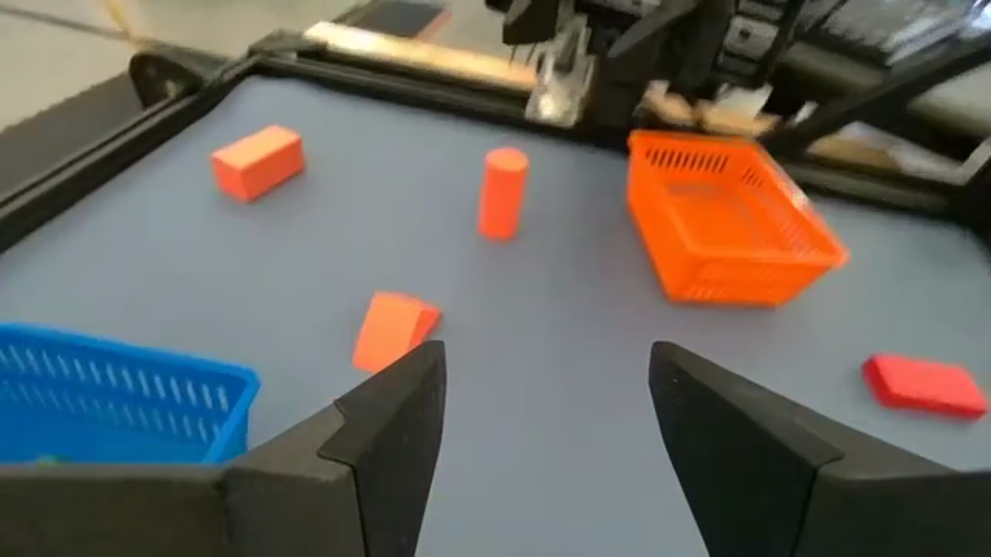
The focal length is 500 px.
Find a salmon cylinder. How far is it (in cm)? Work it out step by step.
Position in the image: (502, 192)
Edges: (497, 239), (509, 147)
Span in the image = √((509 - 497)² + (239 - 147)²) = 93 px
Real span ≈ 6.7 cm
Distance = focal length × real span / span in the image = 500 × 6.7 / 93 = 36.0 cm
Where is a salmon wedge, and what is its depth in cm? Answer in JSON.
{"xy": [394, 328], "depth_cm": 28.1}
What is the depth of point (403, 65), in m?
0.547
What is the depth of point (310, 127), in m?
0.459
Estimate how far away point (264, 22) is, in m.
2.933
